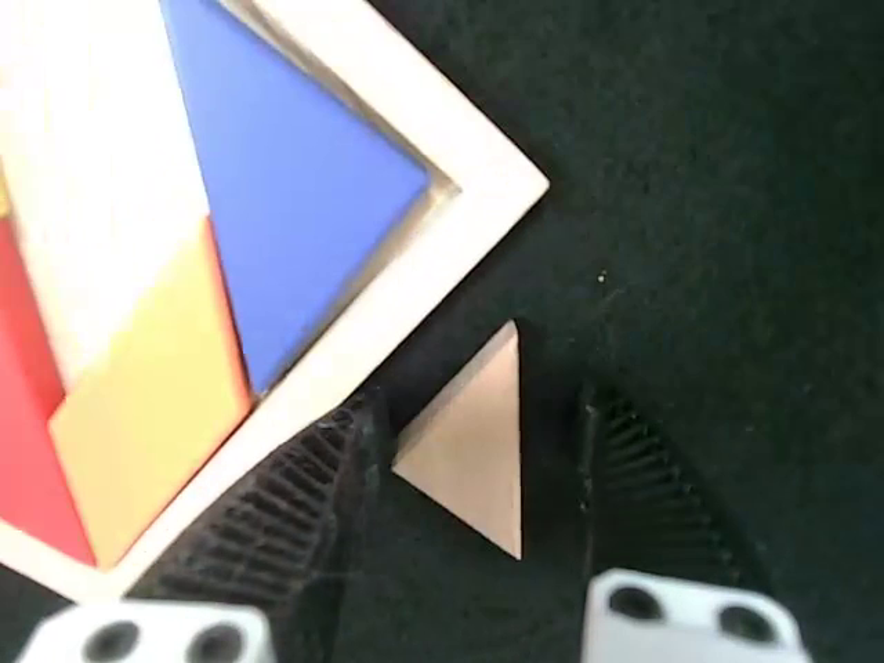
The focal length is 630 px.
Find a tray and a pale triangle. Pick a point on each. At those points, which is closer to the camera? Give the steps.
Tray: at (484, 171), depth ≈ 10.0 cm
Pale triangle: at (477, 453), depth ≈ 12.2 cm
Depths: 10.0 < 12.2
Closer to the camera: tray
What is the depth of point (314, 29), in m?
0.093
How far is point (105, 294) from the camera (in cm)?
11.0
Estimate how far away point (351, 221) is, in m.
0.102
